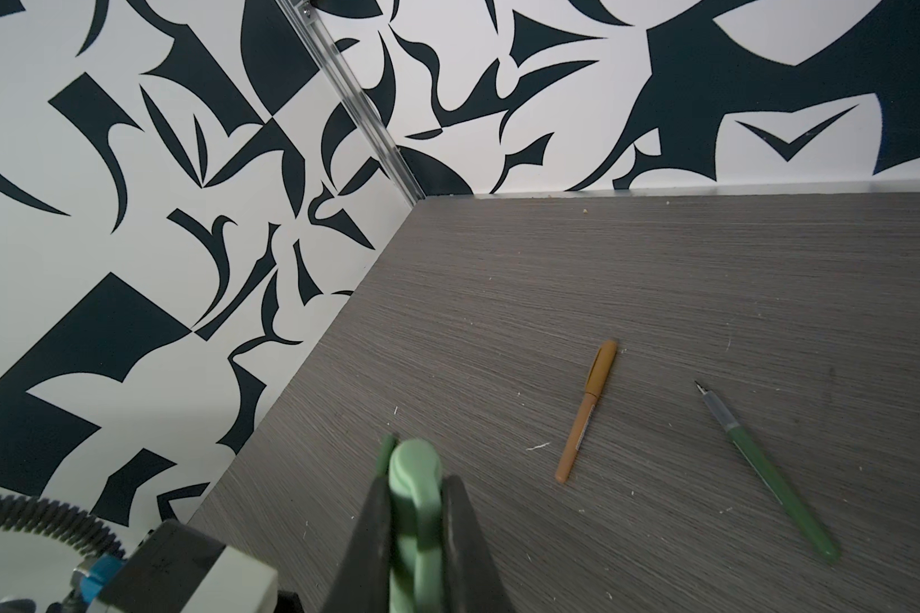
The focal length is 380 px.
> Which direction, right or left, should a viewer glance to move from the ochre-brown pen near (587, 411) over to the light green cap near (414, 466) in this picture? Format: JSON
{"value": "left"}
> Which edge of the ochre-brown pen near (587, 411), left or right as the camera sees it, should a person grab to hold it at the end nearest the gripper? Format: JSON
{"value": "left"}
